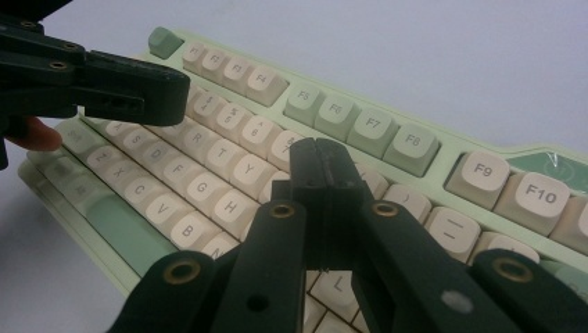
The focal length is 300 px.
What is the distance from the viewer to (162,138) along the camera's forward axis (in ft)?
0.555

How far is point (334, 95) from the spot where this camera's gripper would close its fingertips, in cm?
5.3

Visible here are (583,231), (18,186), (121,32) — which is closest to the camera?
(583,231)

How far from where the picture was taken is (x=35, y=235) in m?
0.179

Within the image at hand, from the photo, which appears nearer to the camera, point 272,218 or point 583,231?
point 272,218

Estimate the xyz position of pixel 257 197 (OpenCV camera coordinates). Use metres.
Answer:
(-0.016, 0.014, 0.137)

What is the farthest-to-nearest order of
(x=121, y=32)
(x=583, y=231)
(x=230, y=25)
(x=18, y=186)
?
(x=121, y=32)
(x=230, y=25)
(x=18, y=186)
(x=583, y=231)

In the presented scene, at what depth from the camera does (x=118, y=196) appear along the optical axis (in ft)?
0.512

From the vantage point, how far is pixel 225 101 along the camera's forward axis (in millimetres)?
163

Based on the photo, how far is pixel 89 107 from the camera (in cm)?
11.8

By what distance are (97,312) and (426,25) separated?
10.73 inches

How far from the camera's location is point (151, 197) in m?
0.144

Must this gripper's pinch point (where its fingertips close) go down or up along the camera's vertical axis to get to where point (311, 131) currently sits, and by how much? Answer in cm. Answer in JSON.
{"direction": "up", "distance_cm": 2.4}

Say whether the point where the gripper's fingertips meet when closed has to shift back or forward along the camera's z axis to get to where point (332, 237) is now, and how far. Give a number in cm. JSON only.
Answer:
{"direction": "back", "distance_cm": 3.0}

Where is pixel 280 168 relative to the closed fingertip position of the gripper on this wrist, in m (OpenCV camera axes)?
(-0.015, -0.005, 0.029)

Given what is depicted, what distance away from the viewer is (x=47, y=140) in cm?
14.5

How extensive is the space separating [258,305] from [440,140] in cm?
11.3

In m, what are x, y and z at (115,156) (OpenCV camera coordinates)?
(-0.097, -0.006, 0.164)

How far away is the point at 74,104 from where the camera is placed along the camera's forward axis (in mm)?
115

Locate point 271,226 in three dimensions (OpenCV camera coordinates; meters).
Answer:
(-0.005, 0.014, 0.068)

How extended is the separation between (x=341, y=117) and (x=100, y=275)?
15.0 centimetres

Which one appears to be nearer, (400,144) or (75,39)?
(400,144)

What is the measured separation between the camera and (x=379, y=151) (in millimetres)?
132

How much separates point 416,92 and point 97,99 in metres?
0.171

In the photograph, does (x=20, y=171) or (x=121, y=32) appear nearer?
(x=20, y=171)

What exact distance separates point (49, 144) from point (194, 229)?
8.6 centimetres
